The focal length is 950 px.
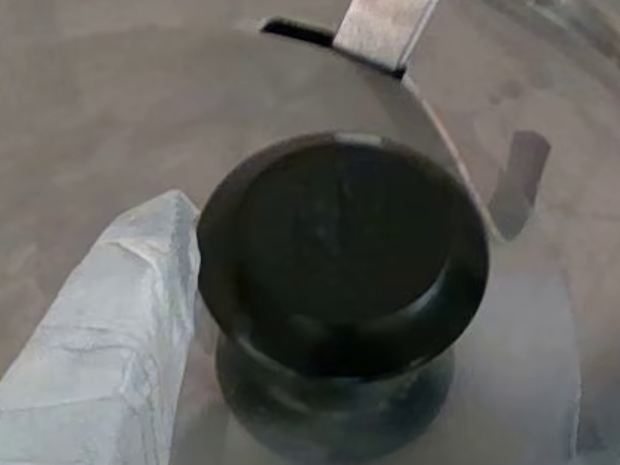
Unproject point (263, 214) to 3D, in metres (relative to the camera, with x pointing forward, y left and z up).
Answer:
(0.140, 0.007, 0.003)

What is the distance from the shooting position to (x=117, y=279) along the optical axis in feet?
0.34

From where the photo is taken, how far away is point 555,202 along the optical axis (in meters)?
0.17

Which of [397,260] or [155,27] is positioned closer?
[397,260]

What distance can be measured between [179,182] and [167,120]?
15 millimetres

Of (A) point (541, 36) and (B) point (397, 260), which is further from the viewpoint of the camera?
(A) point (541, 36)

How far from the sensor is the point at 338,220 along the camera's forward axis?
13.9 cm

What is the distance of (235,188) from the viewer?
0.14 metres

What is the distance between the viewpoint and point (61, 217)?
0.17m

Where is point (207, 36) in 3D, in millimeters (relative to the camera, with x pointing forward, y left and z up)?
(192, 20, 39)

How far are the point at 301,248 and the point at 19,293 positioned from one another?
2.10 inches

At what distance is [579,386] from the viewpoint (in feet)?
0.49

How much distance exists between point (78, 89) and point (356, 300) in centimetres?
8.2

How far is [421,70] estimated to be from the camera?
7.32 inches

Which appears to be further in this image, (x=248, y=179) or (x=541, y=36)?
(x=541, y=36)

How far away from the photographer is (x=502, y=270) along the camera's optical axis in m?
0.16

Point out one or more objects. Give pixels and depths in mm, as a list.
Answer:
- black knob (338, 256): 136 mm

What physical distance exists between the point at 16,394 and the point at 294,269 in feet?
0.18
